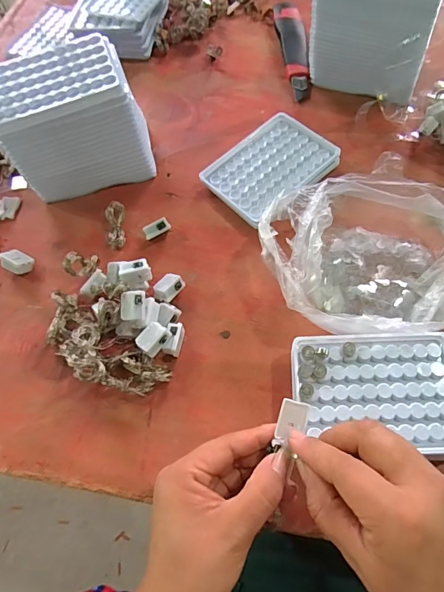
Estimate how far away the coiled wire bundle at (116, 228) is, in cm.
41.5
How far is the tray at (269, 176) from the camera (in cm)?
43.7
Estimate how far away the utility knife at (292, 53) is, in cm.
52.8
